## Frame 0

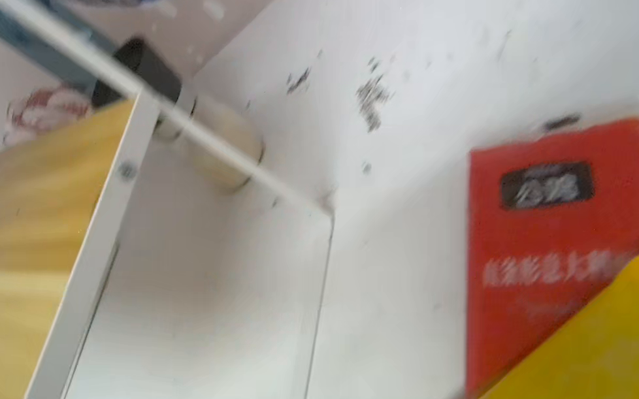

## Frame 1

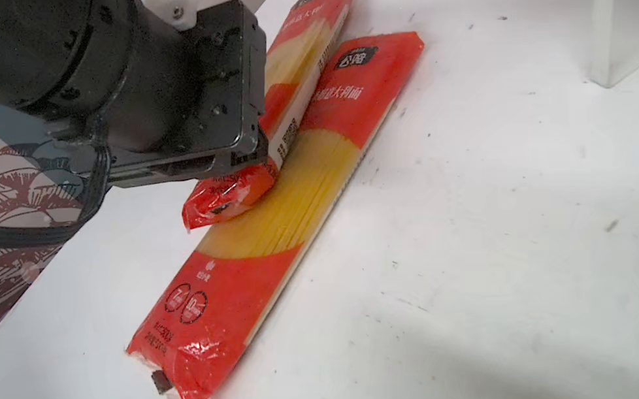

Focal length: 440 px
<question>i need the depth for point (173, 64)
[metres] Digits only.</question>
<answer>0.185</answer>
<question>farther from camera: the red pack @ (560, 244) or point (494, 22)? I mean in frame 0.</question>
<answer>point (494, 22)</answer>
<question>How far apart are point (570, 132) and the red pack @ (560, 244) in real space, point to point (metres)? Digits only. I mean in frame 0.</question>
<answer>0.058</answer>
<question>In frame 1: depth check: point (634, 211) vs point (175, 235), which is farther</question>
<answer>point (175, 235)</answer>
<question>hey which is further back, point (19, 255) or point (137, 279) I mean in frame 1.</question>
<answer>point (19, 255)</answer>
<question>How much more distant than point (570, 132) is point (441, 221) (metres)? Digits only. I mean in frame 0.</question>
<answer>0.046</answer>
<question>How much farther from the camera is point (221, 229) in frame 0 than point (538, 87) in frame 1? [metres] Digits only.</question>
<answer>0.096</answer>
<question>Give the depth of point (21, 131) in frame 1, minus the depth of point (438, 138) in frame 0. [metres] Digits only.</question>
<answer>0.156</answer>
